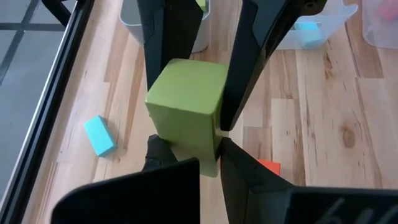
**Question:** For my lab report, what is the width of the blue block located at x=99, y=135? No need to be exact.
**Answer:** I'd put it at 3 centimetres.

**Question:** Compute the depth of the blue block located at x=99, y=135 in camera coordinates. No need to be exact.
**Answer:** The blue block located at x=99, y=135 sits about 31 centimetres away.

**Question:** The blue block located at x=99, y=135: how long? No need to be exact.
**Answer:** Somewhere around 7 centimetres.

